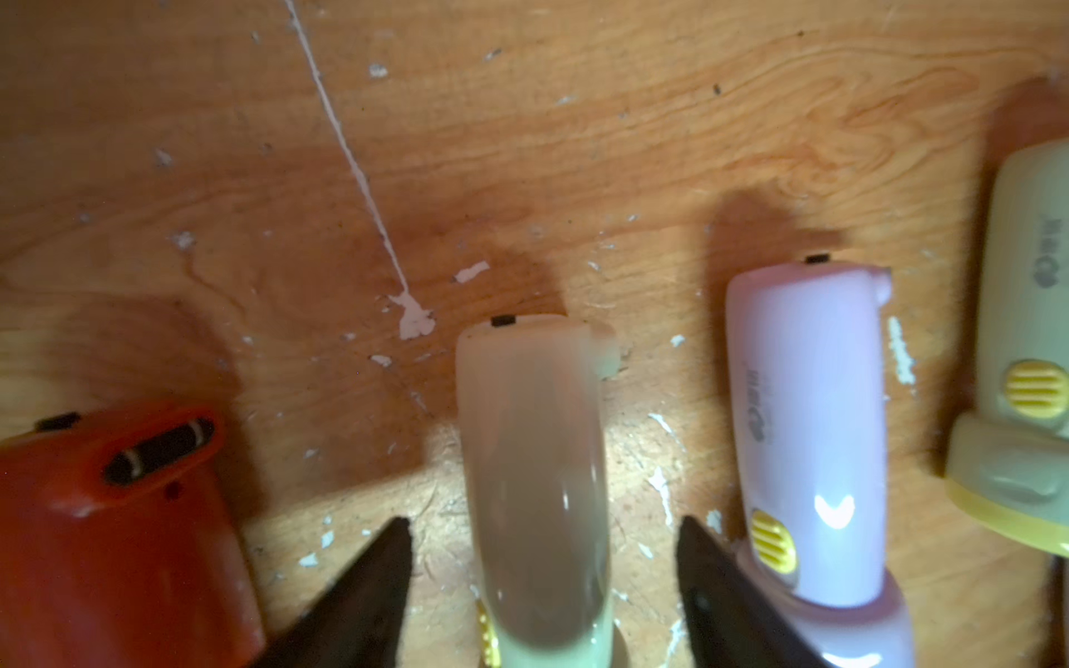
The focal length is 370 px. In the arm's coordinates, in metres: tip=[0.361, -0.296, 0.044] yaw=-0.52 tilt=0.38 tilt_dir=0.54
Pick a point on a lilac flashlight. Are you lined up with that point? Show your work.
Lilac flashlight: pixel (809, 433)
Where the gripper would land: (541, 534)
Error right in the picture: about 0.072 m
Error up in the picture: about 0.022 m
Picture right, in the arm's axes = (cos(yaw), sin(yaw)) = (cos(-0.52), sin(-0.52)) = (0.868, -0.497)
Picture up, in the arm's axes = (-sin(yaw), cos(yaw)) = (0.497, 0.868)
Move = error right * picture right + error up * picture up = 0.072 * (0.868, -0.497) + 0.022 * (0.497, 0.868) = (0.073, -0.017) m
Goal = tip + move = (0.361, -0.296) + (0.073, -0.017) = (0.434, -0.313) m
Distance to move = sqrt(0.073^2 + (-0.017)^2) = 0.075 m
Lined up (within 0.02 m)? 0.075 >= 0.02, so no
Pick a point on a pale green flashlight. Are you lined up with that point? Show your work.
Pale green flashlight: pixel (529, 451)
Where the gripper would land: (541, 534)
Error right in the picture: about -0.004 m
Error up in the picture: about 0.025 m
Picture right, in the arm's axes = (cos(yaw), sin(yaw)) = (cos(-0.52), sin(-0.52)) = (0.868, -0.497)
Picture up, in the arm's axes = (-sin(yaw), cos(yaw)) = (0.497, 0.868)
Move = error right * picture right + error up * picture up = -0.004 * (0.868, -0.497) + 0.025 * (0.497, 0.868) = (0.009, 0.024) m
Goal = tip + move = (0.361, -0.296) + (0.009, 0.024) = (0.370, -0.272) m
Distance to move = sqrt(0.009^2 + 0.024^2) = 0.026 m
Lined up (within 0.02 m)? 0.026 >= 0.02, so no
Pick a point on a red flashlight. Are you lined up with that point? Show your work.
Red flashlight: pixel (116, 521)
Where the gripper would land: (541, 534)
Error right in the picture: about -0.085 m
Error up in the picture: about 0.017 m
Picture right, in the arm's axes = (cos(yaw), sin(yaw)) = (cos(-0.52), sin(-0.52)) = (0.868, -0.497)
Picture up, in the arm's axes = (-sin(yaw), cos(yaw)) = (0.497, 0.868)
Move = error right * picture right + error up * picture up = -0.085 * (0.868, -0.497) + 0.017 * (0.497, 0.868) = (-0.065, 0.057) m
Goal = tip + move = (0.361, -0.296) + (-0.065, 0.057) = (0.296, -0.239) m
Distance to move = sqrt((-0.065)^2 + 0.057^2) = 0.086 m
Lined up (within 0.02 m)? 0.086 >= 0.02, so no
